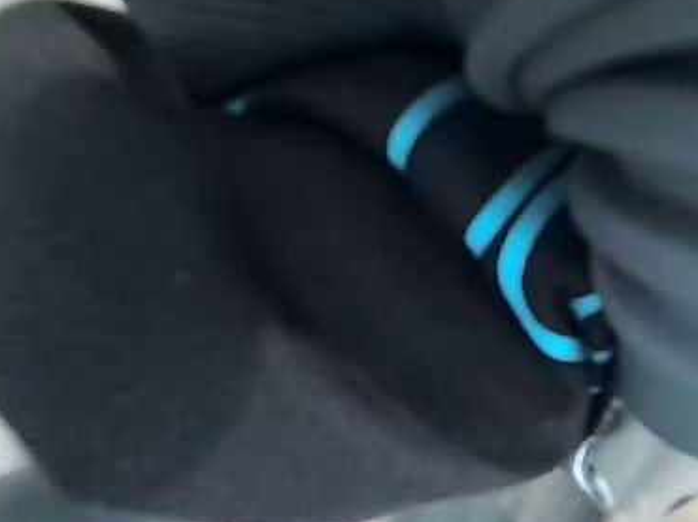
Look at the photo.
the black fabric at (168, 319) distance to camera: 8 cm
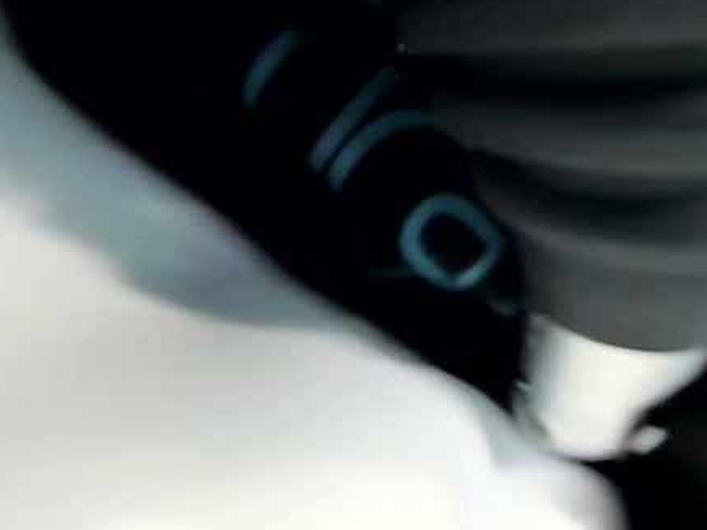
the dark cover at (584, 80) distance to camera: 4 cm
